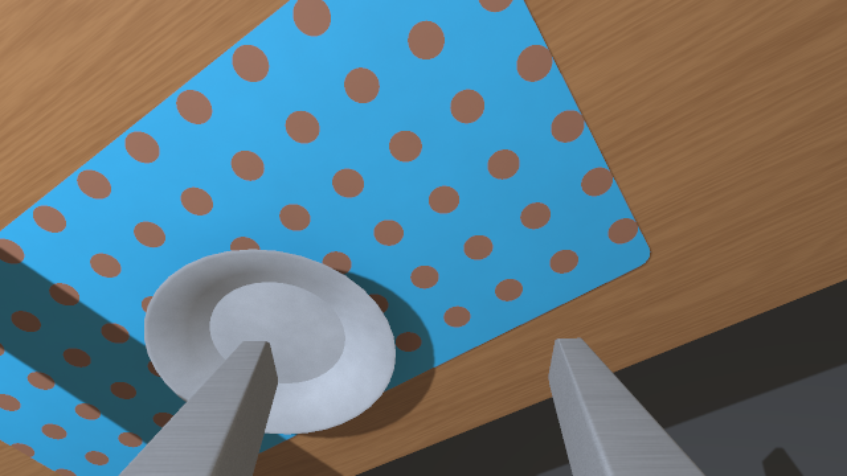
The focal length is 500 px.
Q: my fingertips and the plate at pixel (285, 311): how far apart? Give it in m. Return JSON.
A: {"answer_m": 0.232}
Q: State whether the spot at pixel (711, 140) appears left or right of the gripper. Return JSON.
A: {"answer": "right"}
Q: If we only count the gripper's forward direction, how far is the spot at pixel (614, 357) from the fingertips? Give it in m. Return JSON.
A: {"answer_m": 0.176}
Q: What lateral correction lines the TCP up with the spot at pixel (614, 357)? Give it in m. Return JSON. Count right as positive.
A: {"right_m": 0.153}
